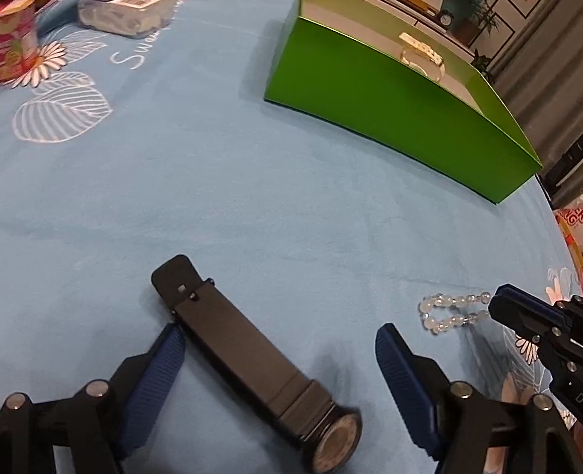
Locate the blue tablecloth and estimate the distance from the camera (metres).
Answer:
(177, 177), 0.155 metres

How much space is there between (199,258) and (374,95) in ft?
0.549

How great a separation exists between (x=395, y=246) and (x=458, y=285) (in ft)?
0.202

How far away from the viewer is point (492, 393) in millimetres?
164

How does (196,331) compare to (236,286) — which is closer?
(196,331)

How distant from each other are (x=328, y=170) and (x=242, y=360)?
139 mm

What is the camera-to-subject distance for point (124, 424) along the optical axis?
57mm

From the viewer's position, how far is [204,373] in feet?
0.374

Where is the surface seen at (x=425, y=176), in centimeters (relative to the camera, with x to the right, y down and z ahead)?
(11.7, -5.3, 24.9)

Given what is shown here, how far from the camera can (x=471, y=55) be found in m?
1.733

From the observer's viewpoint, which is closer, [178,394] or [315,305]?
[178,394]

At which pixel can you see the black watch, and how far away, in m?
(258, 364), 0.101 m

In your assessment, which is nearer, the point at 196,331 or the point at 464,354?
the point at 196,331

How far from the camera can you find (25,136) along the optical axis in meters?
0.127

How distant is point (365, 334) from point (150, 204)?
0.127m

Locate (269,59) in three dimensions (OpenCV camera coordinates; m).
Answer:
(-0.019, -0.166, 0.254)

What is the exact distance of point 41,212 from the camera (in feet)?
0.377

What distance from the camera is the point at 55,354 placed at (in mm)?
91

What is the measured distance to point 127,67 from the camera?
0.185 metres
